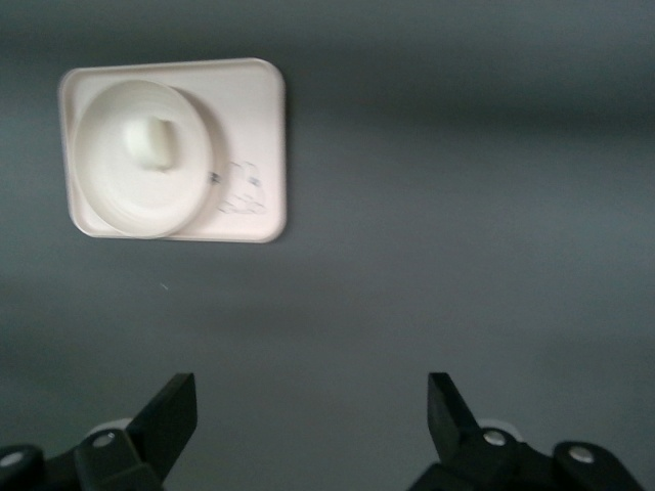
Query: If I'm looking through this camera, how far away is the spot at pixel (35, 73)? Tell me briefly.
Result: 53.8 centimetres or so.
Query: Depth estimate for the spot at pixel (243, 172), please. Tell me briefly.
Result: Estimated at 50.4 centimetres.
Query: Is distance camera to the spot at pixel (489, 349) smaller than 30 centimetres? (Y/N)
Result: N
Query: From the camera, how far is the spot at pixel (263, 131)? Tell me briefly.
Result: Roughly 49.1 centimetres.
